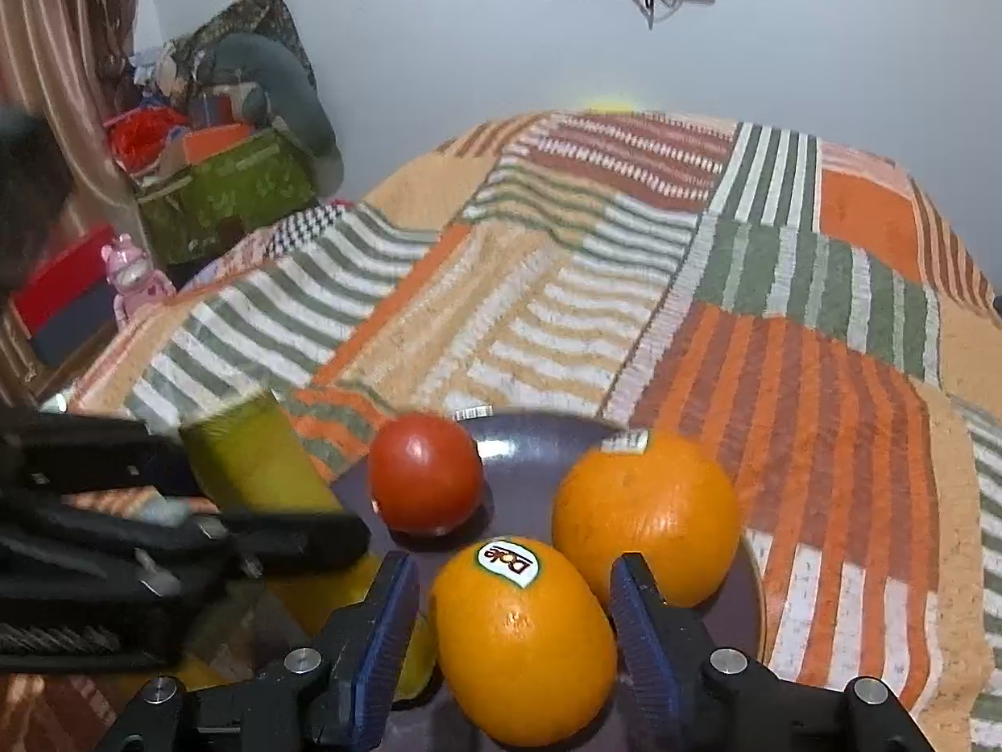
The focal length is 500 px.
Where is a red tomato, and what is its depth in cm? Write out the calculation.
Pixel: (424, 462)
Opposite edges: (425, 414), (425, 535)
Size in the image = 535 − 414 = 121 px
Real size ≈ 4.8 cm
Depth = focal length × real size ÷ size in the image = 500 × 4.8 ÷ 121 = 19.8 cm
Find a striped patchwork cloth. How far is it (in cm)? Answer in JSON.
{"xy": [764, 295], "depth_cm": 31.4}
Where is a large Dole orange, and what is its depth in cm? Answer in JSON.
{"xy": [523, 633], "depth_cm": 11.6}
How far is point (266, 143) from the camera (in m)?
1.162
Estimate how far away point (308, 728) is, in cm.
6.3
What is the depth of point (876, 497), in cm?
18.9
